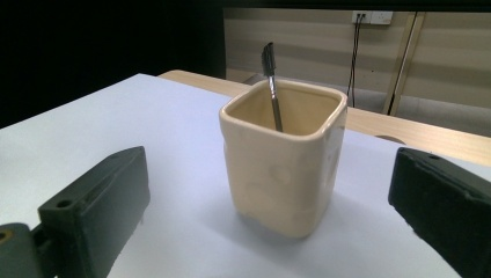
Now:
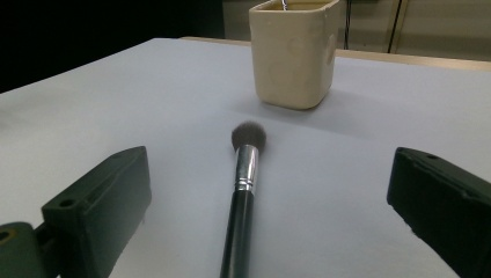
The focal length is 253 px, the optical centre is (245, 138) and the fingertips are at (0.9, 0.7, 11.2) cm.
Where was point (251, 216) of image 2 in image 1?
out of view
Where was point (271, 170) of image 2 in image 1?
out of view
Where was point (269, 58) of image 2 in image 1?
[246, 176]
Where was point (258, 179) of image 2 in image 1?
out of view
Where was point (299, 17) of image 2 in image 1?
[285, 143]
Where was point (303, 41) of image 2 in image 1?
[292, 171]
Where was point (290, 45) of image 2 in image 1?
[273, 171]
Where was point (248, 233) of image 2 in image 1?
out of view
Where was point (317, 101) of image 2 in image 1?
[312, 228]
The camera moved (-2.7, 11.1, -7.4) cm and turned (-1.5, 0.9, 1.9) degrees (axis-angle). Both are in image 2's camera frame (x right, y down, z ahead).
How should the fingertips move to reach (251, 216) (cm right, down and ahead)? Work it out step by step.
In image 1: out of view, so can't triangulate
Depth ≈ 17.4 cm
Right of the camera = (x - centre x) * depth / focal length = (251 - 245) * 17.4 / 253 = 0.4 cm
Down from the camera = (y - centre y) * depth / focal length = (216 - 138) * 17.4 / 253 = 5.4 cm
From the fingertips = (right, down, depth) - fingertips = (0.4, 5.4, 17.4) - (0.9, 0.7, 11.2) = (-0.5, 4.7, 6.2) cm
Is that point where the fingertips would close? no
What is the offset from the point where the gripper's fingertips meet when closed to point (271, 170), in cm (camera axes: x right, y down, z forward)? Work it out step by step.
In image 1: out of view, so can't triangulate
Depth ≈ 22.3 cm
Right of the camera = (x - centre x) * depth / focal length = (271 - 245) * 22.3 / 253 = 2.3 cm
Down from the camera = (y - centre y) * depth / focal length = (170 - 138) * 22.3 / 253 = 2.8 cm
From the fingertips = (right, down, depth) - fingertips = (2.3, 2.8, 22.3) - (0.9, 0.7, 11.2) = (1.4, 2.1, 11.1) cm
Is that point where the fingertips would close? no
